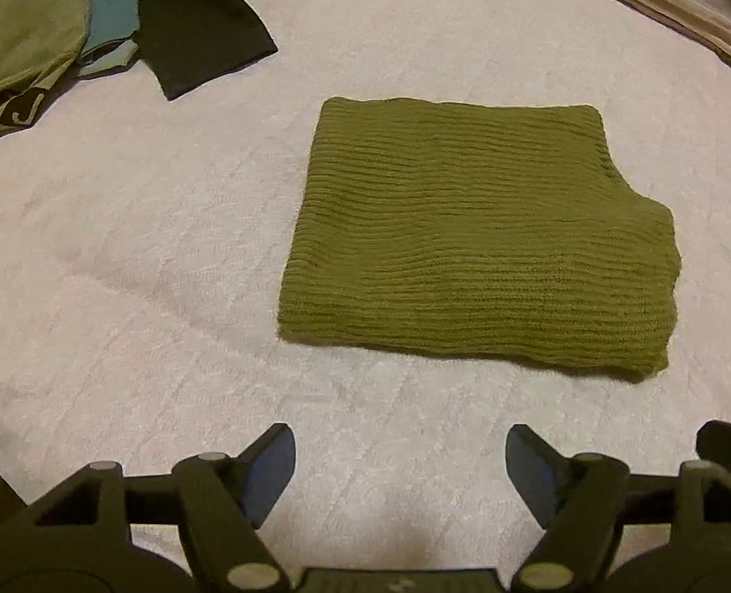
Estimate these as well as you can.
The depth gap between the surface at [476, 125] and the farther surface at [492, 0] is 12.1 cm.
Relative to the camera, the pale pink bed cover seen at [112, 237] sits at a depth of 41.7 cm.
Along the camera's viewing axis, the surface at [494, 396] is 35.7 cm out.
